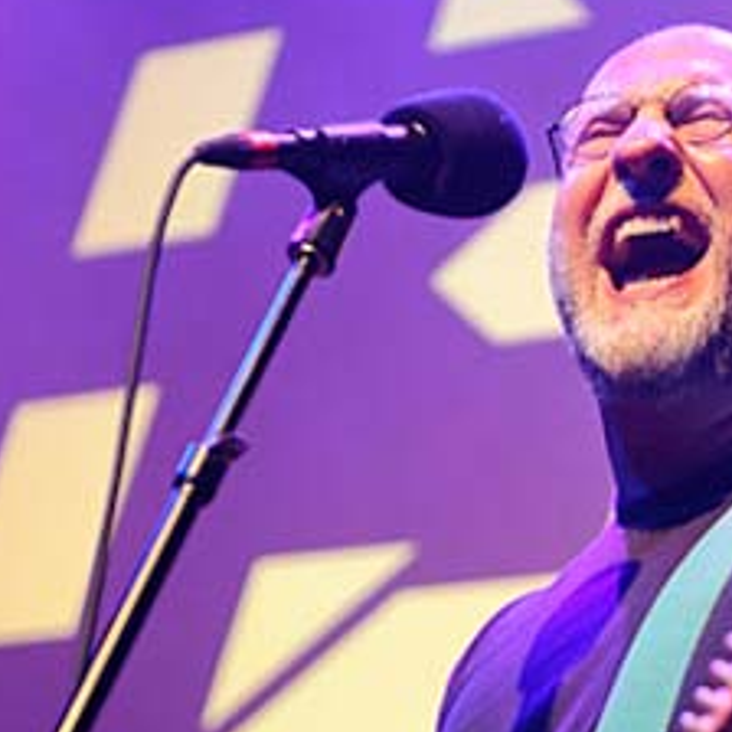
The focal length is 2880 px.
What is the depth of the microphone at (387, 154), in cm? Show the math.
Opposite edges: (194, 156), (529, 156)
Physical size parallel to the image plane: about 30.3 cm
Size in pixels = 529 - 194 = 335 px
Depth = focal length * physical size / size in pixels = 2880 * 30.3 / 335 = 260.5 cm
